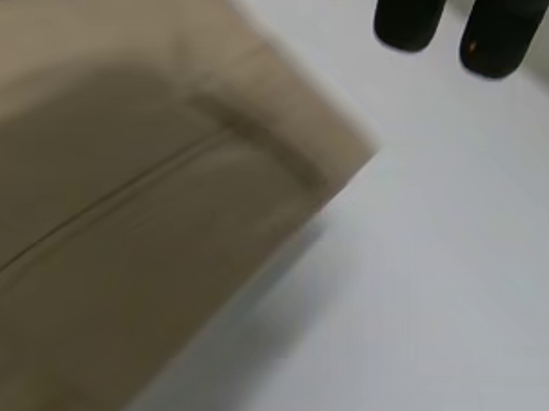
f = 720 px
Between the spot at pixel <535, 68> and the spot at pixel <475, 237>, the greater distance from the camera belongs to the spot at pixel <535, 68>.
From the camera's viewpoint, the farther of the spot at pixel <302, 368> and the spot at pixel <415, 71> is the spot at pixel <415, 71>.
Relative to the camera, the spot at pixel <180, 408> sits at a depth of 7.7 inches.
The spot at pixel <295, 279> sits 10.2 inches from the camera.
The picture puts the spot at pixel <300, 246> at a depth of 10.8 inches.
